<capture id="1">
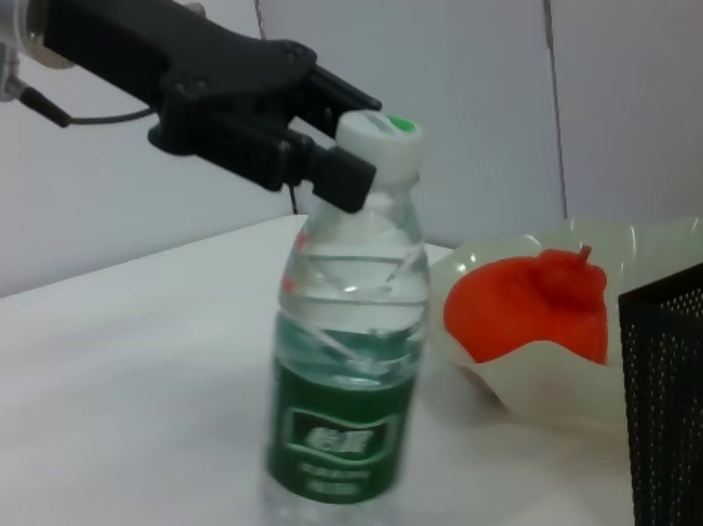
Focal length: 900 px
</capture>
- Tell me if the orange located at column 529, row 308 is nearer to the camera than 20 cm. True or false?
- False
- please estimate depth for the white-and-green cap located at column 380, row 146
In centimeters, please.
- About 31.1 cm
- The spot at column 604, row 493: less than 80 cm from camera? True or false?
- True
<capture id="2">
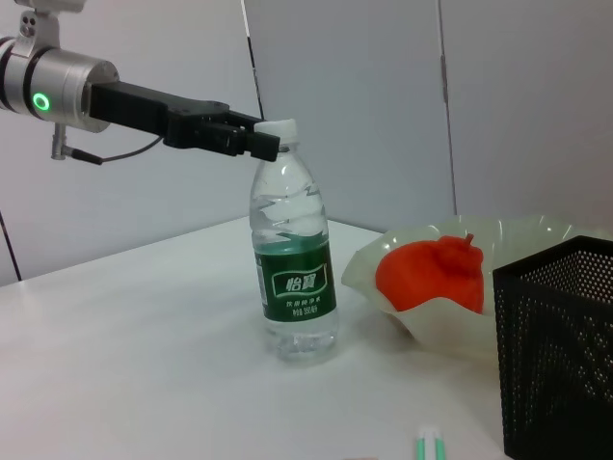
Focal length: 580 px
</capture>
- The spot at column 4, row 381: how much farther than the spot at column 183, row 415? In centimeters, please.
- About 9.1 cm
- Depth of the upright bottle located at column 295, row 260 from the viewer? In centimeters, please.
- About 43.3 cm
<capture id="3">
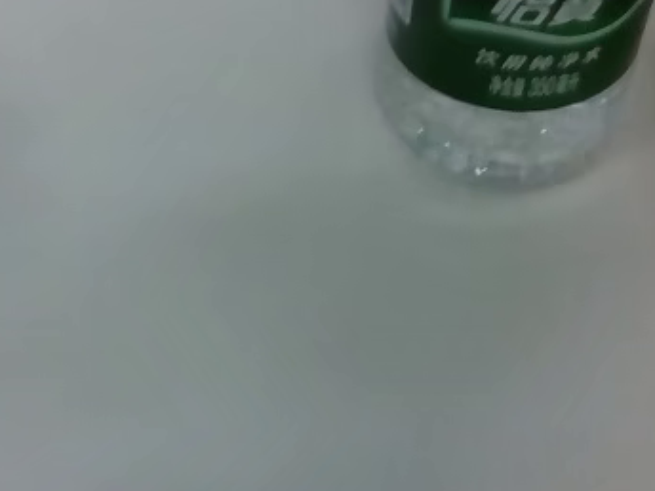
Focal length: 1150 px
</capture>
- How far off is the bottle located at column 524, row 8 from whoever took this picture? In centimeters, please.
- About 23.8 cm
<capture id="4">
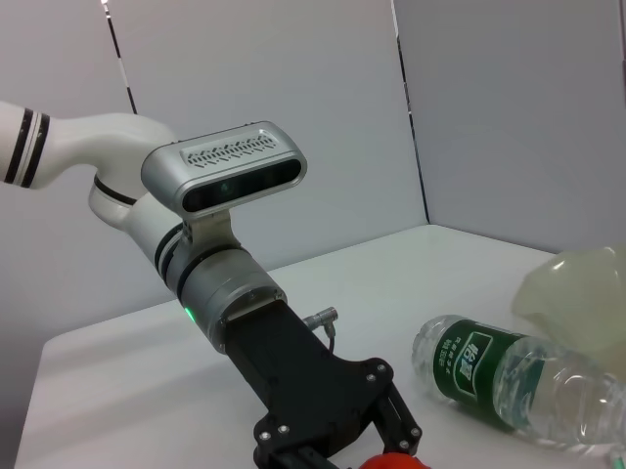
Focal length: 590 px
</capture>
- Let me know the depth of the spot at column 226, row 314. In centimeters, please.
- About 36.6 cm
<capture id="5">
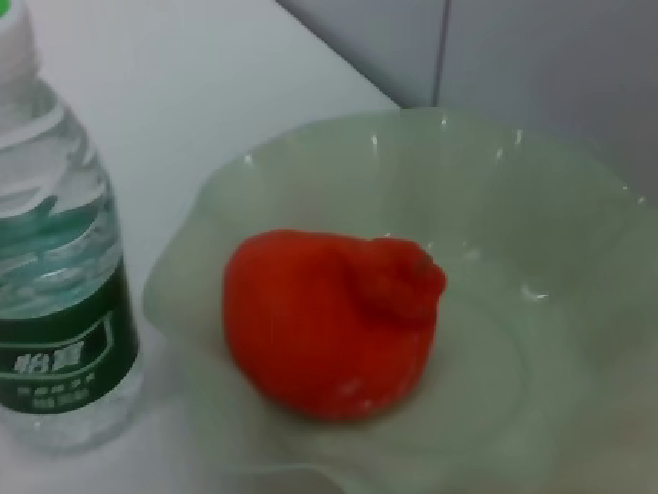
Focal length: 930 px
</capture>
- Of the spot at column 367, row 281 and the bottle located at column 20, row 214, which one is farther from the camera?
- The spot at column 367, row 281
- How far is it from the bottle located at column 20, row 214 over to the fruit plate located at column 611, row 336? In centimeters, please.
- About 23.9 cm
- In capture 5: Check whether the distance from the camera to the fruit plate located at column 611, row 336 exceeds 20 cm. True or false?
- True
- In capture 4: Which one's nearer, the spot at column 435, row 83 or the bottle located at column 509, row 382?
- The bottle located at column 509, row 382
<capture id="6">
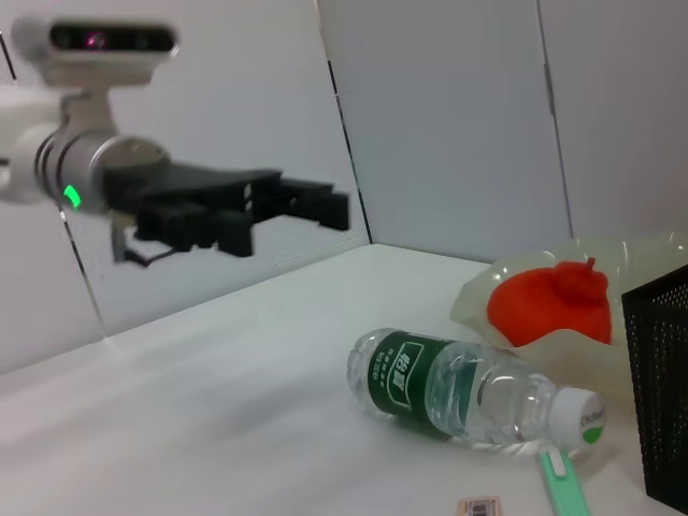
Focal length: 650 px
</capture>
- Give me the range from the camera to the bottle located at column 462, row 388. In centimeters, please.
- About 39.8 cm
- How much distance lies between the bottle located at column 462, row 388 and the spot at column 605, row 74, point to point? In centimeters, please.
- About 31.7 cm
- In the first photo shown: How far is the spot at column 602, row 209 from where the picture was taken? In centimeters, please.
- About 61.4 cm
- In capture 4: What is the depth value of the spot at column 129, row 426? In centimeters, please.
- About 50.6 cm
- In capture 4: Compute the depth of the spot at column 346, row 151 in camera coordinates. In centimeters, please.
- About 90.7 cm
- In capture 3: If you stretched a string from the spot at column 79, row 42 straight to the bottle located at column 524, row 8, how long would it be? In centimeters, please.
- About 13.1 cm
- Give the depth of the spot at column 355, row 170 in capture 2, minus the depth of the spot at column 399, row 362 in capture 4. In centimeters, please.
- 25.5 cm
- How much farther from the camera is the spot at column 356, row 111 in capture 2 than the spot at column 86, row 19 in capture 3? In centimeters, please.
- 42.2 cm
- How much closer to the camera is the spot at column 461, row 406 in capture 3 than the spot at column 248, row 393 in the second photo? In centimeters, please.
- 18.2 cm
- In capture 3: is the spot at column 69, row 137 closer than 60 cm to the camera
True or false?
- True
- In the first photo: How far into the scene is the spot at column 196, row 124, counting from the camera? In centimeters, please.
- About 30.9 cm
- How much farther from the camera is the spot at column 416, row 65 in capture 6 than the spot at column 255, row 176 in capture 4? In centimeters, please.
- 42.8 cm
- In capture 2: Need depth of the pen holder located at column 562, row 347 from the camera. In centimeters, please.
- About 27.2 cm
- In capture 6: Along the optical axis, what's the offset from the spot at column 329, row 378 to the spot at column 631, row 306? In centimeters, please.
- About -25.5 cm
